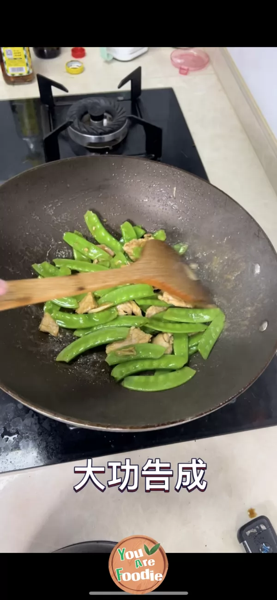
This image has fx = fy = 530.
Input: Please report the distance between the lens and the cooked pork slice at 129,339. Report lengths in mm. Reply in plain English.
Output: From the lens, the cooked pork slice at 129,339 is about 593mm away.
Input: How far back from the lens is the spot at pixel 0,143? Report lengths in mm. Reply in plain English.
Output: Measured from the camera, the spot at pixel 0,143 is 814mm away.
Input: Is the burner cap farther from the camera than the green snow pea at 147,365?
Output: Yes.
